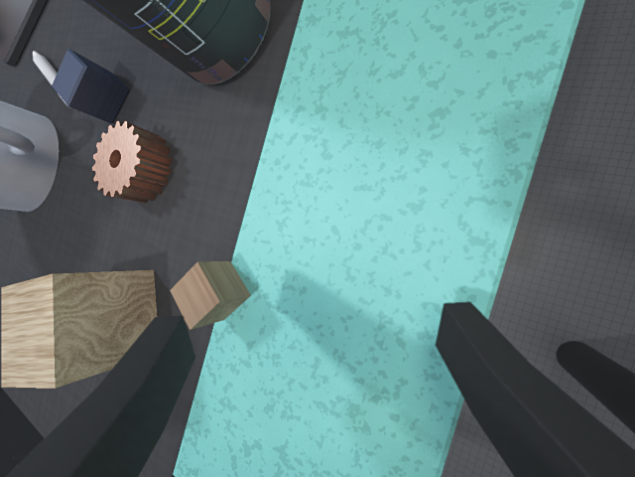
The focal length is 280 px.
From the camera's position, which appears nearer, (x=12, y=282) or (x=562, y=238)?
(x=12, y=282)

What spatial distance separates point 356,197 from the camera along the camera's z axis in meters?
0.127

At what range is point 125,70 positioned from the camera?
0.667 feet

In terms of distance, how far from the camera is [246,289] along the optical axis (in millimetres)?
147

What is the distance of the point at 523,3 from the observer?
4.17 inches

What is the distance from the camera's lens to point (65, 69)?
18.2cm

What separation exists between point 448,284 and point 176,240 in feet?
0.495

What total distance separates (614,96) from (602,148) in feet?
0.475

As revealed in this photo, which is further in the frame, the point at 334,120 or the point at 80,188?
the point at 80,188

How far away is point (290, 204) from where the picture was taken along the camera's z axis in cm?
14.1

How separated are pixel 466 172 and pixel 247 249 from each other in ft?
0.354

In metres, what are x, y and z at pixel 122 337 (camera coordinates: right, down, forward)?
(-0.106, 0.054, 0.154)

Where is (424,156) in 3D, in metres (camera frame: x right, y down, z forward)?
(0.044, -0.034, 0.117)

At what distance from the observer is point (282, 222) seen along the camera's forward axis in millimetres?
142

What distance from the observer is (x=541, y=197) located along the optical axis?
2.745ft

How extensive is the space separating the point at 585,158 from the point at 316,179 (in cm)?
102.8

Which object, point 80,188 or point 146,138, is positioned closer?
point 146,138
